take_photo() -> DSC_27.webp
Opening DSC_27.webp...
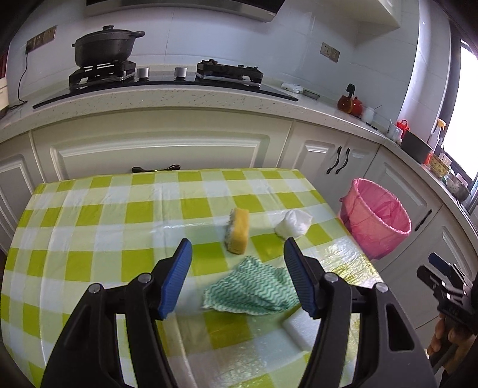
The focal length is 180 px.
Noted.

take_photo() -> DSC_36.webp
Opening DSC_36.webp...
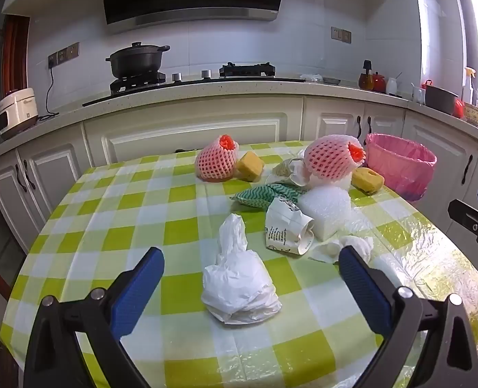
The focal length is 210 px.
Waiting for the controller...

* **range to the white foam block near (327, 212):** 270 mm
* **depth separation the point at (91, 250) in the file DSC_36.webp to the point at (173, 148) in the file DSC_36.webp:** 361 mm
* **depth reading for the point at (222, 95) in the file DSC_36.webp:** 582 mm
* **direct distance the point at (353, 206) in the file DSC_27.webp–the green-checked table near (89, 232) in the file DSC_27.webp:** 595 mm
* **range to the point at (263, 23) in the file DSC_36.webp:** 908 mm
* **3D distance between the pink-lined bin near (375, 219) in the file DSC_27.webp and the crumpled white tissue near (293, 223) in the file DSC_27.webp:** 232 mm
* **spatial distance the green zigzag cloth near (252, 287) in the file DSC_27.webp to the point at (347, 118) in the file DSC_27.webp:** 719 mm
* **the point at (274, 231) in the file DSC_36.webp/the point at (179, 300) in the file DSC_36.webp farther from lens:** The point at (274, 231) in the file DSC_36.webp
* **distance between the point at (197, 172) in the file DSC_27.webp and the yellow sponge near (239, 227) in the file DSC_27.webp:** 229 mm
